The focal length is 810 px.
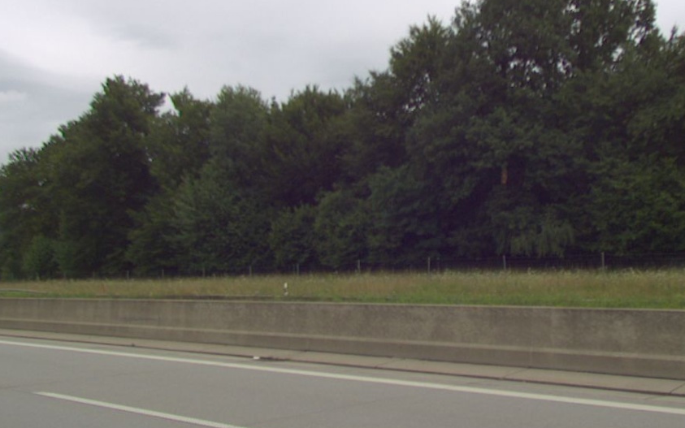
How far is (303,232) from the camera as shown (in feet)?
226

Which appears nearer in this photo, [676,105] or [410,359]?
[410,359]

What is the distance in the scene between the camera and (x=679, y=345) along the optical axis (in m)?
10.5

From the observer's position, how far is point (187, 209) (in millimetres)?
74965

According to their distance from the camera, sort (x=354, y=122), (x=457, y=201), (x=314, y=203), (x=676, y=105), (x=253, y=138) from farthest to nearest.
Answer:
(x=253, y=138) → (x=314, y=203) → (x=354, y=122) → (x=457, y=201) → (x=676, y=105)

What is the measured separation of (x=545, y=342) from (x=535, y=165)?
40039 mm

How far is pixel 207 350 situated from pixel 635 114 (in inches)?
1585

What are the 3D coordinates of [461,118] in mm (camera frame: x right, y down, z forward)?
(7691, -5960, 52399)

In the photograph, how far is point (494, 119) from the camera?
5163 centimetres

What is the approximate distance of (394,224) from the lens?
5905cm

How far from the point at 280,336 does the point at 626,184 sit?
122 ft

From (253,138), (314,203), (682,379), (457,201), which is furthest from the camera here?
(253,138)

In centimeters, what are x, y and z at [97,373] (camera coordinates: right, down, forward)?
(-391, 250, 1304)

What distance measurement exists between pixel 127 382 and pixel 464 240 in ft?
145

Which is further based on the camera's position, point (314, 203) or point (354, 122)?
point (314, 203)

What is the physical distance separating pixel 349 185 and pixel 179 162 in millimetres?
18620

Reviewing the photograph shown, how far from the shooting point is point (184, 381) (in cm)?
1180

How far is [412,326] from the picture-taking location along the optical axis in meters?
13.8

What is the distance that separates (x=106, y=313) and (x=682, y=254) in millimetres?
40489

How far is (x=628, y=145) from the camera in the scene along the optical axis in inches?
1944

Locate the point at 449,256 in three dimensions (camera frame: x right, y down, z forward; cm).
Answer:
(799, 306, 5995)

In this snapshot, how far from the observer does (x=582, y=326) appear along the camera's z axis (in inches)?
456
